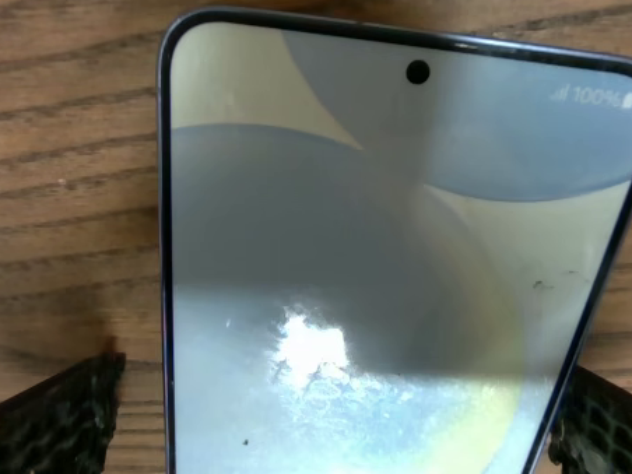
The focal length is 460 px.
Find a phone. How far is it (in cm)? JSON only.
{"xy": [404, 167], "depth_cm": 7.5}
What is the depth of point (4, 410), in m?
0.067
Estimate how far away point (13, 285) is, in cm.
8.9
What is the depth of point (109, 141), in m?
0.078
